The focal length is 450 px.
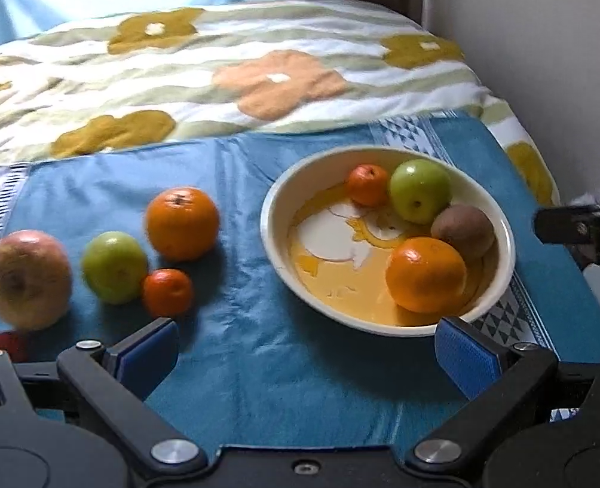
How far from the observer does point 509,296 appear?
0.336 m

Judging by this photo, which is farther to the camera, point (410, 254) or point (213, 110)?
point (213, 110)

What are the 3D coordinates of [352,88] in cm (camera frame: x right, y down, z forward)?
(11.2, -33.3, 91.5)

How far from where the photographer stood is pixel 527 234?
0.373 m

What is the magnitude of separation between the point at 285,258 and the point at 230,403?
0.381 feet

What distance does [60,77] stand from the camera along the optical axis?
0.961 metres

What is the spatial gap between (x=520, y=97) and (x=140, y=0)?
52.67 inches

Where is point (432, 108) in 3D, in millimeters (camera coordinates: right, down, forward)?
(270, -273, 847)

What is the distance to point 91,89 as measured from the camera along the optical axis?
928 mm

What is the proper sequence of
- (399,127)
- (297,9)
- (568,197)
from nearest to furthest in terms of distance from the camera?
(399,127) < (568,197) < (297,9)

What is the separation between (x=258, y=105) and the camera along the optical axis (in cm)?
86.0

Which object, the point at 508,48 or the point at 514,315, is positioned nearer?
the point at 514,315

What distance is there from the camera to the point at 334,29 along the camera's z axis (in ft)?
3.658

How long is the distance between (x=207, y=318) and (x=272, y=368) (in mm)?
62

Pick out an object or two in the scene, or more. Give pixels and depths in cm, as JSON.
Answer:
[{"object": "blue patterned cloth", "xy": [255, 382], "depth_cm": 28.4}, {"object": "kiwi", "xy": [464, 229], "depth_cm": 32.2}, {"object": "floral duvet", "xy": [195, 77], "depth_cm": 92.6}, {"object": "cream bowl", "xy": [279, 250], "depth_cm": 33.1}, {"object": "green apple", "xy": [419, 182], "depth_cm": 35.1}, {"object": "reddish apple", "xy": [29, 278], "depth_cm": 26.8}]

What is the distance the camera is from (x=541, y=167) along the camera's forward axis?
0.730m

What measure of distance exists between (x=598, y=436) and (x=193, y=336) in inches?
11.08

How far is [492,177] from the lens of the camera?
0.427 metres
